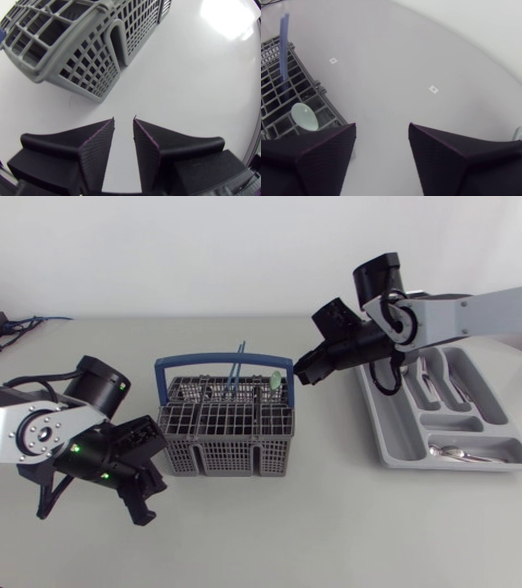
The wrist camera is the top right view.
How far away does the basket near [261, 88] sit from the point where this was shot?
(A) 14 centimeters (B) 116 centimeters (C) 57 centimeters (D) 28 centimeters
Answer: A
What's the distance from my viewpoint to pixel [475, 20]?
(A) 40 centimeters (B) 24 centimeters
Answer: A
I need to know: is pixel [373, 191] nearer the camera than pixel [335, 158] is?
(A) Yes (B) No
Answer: B
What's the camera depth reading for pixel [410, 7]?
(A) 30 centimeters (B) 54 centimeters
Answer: B
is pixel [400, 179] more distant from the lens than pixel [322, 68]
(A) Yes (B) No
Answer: B
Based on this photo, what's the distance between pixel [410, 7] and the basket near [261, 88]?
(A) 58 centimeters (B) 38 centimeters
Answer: A
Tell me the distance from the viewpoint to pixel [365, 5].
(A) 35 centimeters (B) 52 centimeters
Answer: B
